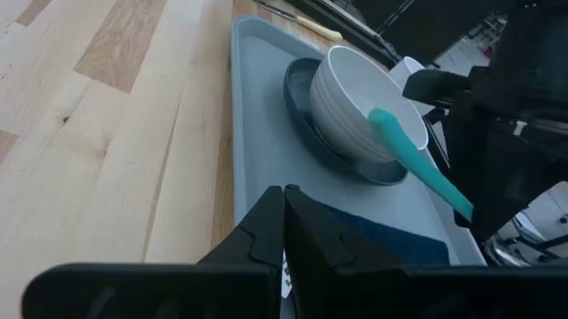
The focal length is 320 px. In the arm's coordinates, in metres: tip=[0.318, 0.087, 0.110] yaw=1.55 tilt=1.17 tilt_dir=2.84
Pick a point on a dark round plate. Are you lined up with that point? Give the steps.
Dark round plate: at (385, 174)
Where the gripper would land if lowered vertically: (152, 292)
Offset right in the picture: about 0.246 m
Offset up in the picture: about 0.168 m
Picture right, in the arm's axes = (cos(yaw), sin(yaw)) = (cos(1.55), sin(1.55)) = (0.021, 1.000)
Picture up, in the arm's axes = (-sin(yaw), cos(yaw)) = (-1.000, 0.021)
Move = offset right * picture right + offset up * picture up = 0.246 * (0.021, 1.000) + 0.168 * (-1.000, 0.021) = (-0.163, 0.250) m
Target = tip + move = (0.318, 0.087) + (-0.163, 0.250) = (0.155, 0.337) m
Length of the move = sqrt((-0.163)^2 + 0.250^2) = 0.298 m
Lined up (within 0.02 m)? 0.298 >= 0.02, so no
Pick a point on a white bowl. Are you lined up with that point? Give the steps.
White bowl: at (361, 94)
Where the gripper would land if lowered vertically: (152, 292)
Offset right in the picture: about 0.212 m
Offset up in the picture: about 0.270 m
Picture right, in the arm's axes = (cos(yaw), sin(yaw)) = (cos(1.55), sin(1.55)) = (0.021, 1.000)
Picture up, in the arm's axes = (-sin(yaw), cos(yaw)) = (-1.000, 0.021)
Move = offset right * picture right + offset up * picture up = 0.212 * (0.021, 1.000) + 0.270 * (-1.000, 0.021) = (-0.266, 0.218) m
Target = tip + move = (0.318, 0.087) + (-0.266, 0.218) = (0.052, 0.305) m
Length of the move = sqrt((-0.266)^2 + 0.218^2) = 0.344 m
Lined up (within 0.02 m)? 0.344 >= 0.02, so no
